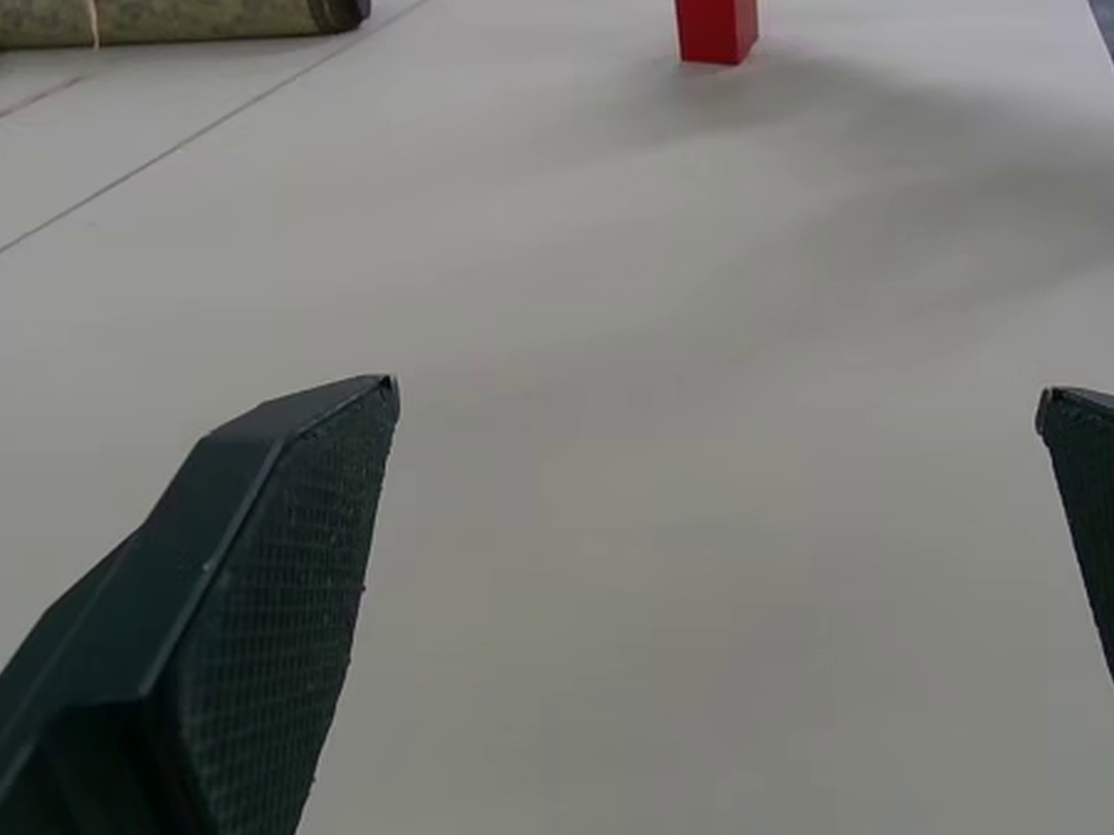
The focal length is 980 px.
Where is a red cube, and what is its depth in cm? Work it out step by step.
Position in the image: (720, 16)
Endpoints: (675, 14), (757, 14)
Size in the image = 757 - 675 = 82 px
True size ≈ 4.3 cm
Depth = focal length * true size / size in the image = 980 * 4.3 / 82 = 51.4 cm
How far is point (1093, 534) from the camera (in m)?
0.09
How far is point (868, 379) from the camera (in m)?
0.26
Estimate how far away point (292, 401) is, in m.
0.09
